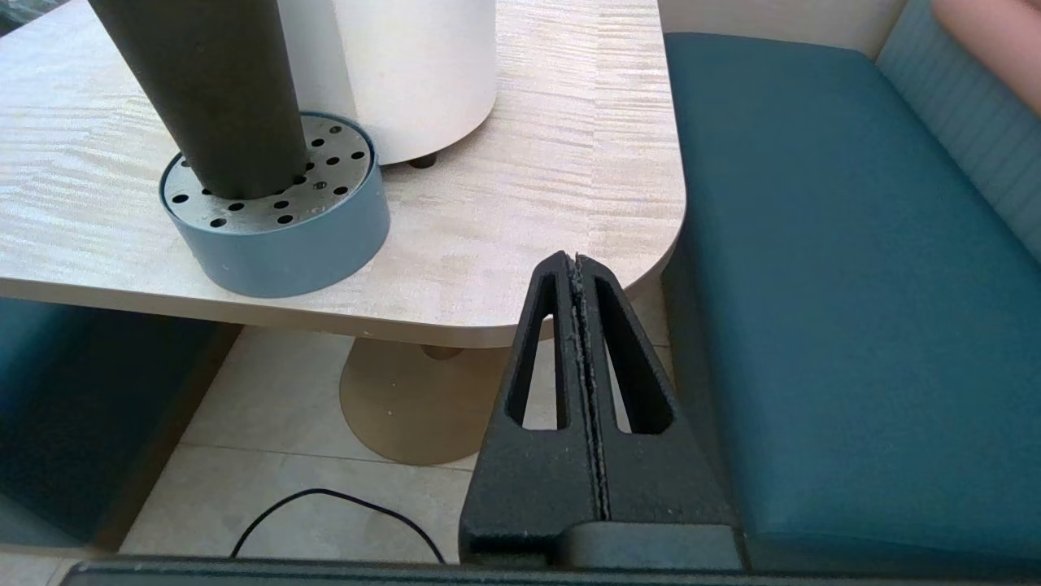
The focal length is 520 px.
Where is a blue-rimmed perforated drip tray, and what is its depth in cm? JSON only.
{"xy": [326, 235], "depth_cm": 28.7}
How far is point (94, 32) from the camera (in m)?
0.521
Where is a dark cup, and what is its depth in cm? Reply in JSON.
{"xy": [202, 89], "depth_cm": 23.6}
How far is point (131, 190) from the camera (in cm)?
36.1
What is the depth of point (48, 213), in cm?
34.4
